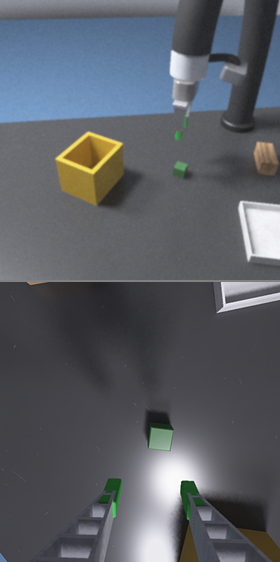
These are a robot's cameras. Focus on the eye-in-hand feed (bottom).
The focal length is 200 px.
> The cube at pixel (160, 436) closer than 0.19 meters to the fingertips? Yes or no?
yes
